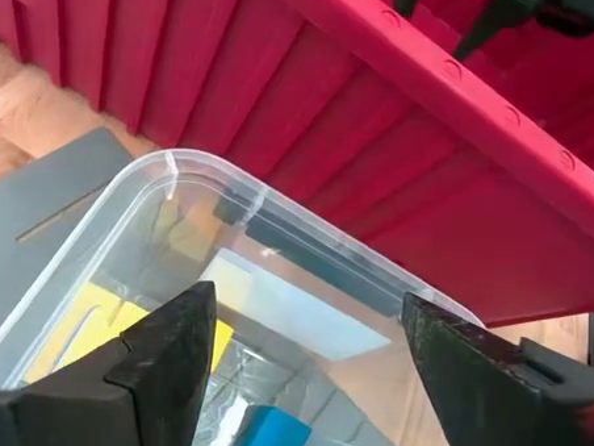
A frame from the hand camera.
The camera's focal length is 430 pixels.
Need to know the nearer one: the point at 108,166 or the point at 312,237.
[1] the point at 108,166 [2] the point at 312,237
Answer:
[2] the point at 312,237
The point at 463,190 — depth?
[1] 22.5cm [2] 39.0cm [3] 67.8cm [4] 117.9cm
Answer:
[1] 22.5cm
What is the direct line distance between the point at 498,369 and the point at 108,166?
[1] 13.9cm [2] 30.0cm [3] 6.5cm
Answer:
[2] 30.0cm
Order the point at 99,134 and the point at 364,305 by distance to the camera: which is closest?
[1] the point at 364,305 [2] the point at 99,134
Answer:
[1] the point at 364,305
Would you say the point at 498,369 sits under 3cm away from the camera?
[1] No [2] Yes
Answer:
[1] No
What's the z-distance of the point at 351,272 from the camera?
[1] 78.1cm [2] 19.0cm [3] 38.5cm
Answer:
[2] 19.0cm
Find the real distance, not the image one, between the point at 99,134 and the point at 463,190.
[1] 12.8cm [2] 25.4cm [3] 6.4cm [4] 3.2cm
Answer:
[2] 25.4cm
